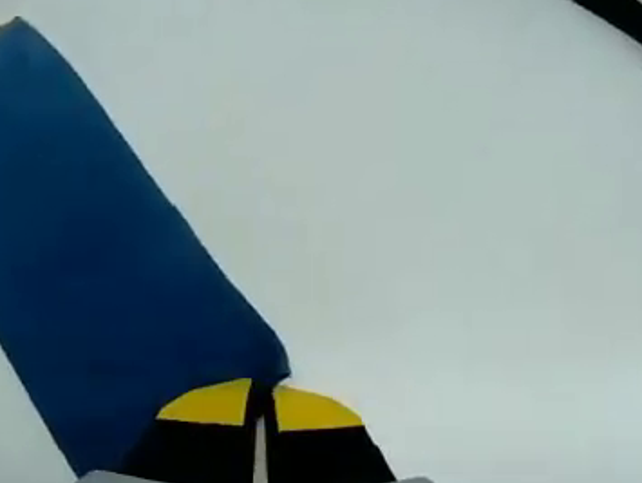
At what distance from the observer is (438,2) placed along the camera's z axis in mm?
398

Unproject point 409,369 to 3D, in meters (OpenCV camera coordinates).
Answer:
(0.035, 0.048, 0.138)

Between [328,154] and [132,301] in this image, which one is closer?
[132,301]

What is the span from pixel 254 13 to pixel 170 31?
8.0cm

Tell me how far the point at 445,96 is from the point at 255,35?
156 millimetres

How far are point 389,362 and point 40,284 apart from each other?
0.464 feet

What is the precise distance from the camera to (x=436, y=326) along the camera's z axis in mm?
150

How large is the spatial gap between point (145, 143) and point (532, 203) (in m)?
0.22

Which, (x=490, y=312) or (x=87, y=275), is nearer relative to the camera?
(x=87, y=275)

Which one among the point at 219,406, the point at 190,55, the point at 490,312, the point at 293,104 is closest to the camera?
the point at 219,406

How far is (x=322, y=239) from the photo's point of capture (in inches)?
6.55

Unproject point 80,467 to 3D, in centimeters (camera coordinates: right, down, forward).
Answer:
(-7.5, 7.9, 9.4)

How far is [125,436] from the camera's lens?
10.3cm

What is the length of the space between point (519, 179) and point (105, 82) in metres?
0.28

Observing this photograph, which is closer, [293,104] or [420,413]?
[420,413]

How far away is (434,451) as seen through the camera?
12.0 centimetres

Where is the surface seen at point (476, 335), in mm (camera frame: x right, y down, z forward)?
(66, 40, 150)

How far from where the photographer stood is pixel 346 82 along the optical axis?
0.24 meters

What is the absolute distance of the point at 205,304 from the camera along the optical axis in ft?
0.45

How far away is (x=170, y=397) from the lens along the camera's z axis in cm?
11.4

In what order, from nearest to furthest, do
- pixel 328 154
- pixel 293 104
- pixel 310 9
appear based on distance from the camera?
pixel 328 154 → pixel 293 104 → pixel 310 9

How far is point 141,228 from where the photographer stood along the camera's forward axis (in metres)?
0.15

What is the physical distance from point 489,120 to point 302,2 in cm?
22.0
